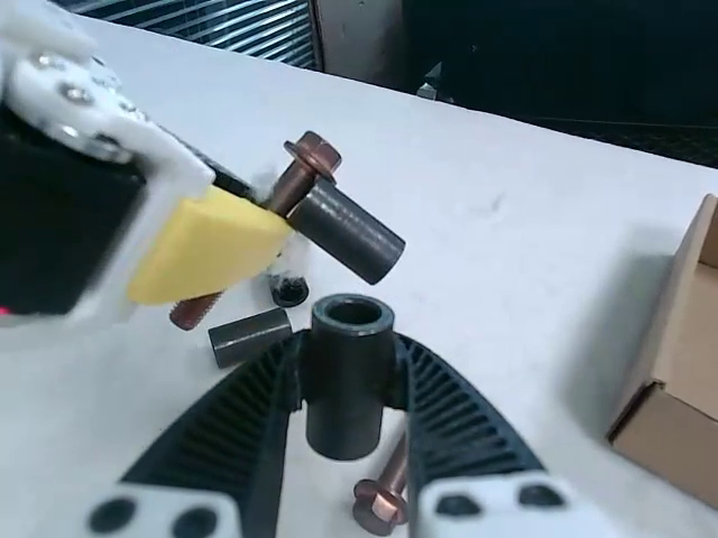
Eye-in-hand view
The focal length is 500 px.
What's the depth of the surface at <189, 250> in this frame? Use mm.
Answer: 97 mm.
depth check: the surface at <343, 43> vs the dark sleeve at <349, 391>, which is farther
Answer: The surface at <343, 43>.
Report the depth value at the surface at <219, 159>. Use mm.
Answer: 373 mm.
If I'm looking through this camera, how far away is the surface at <331, 163>? Use mm.
Answer: 159 mm.
